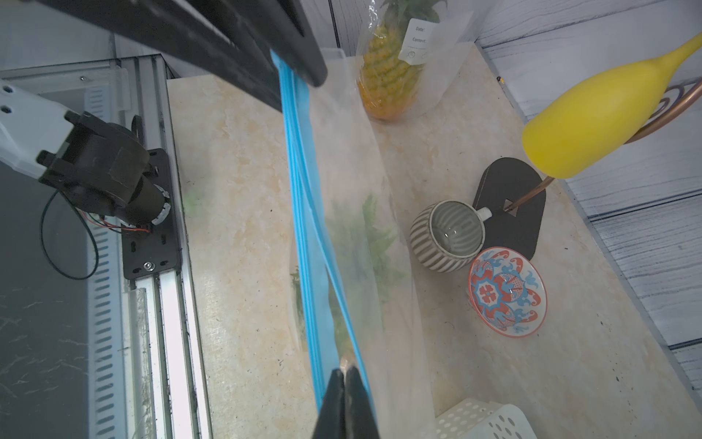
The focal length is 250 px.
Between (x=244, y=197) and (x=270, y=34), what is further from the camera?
(x=244, y=197)

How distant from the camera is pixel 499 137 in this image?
1.670ft

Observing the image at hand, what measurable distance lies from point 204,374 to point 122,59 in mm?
538

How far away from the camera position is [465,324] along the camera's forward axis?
38.0 centimetres

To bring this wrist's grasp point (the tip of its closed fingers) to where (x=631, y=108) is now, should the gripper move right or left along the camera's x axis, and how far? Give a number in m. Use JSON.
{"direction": "right", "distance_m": 0.259}

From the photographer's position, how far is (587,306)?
0.409 m

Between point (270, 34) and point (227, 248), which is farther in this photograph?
point (227, 248)

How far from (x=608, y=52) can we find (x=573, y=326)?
1.416ft

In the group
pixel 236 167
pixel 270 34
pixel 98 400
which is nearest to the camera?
pixel 270 34

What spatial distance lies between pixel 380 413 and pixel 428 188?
1.128 feet

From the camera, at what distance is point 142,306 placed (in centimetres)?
33.5

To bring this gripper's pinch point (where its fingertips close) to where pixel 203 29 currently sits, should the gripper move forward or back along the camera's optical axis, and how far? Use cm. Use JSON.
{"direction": "back", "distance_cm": 1.8}

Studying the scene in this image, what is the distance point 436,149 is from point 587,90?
24.9 centimetres

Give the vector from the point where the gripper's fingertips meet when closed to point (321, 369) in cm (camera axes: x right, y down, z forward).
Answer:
(-1.0, -0.3, -0.2)

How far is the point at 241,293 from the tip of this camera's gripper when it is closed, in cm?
30.9

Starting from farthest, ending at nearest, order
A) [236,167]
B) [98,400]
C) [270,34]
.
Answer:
[236,167], [98,400], [270,34]

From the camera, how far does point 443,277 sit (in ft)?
1.314

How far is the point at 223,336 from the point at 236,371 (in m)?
0.047

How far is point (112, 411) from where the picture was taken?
0.298 meters

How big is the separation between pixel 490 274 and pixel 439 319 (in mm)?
107

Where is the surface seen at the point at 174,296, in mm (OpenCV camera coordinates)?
(-244, 82, 347)

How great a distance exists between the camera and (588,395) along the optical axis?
14.33 inches

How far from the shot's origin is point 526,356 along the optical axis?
1.226 ft

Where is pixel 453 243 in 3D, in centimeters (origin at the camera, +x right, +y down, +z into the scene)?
(15.2, 1.3, 35.1)

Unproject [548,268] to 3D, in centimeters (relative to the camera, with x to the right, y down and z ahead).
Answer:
(34.9, 5.5, 42.4)

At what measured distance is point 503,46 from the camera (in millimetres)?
565

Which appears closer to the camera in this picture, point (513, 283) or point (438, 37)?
point (438, 37)
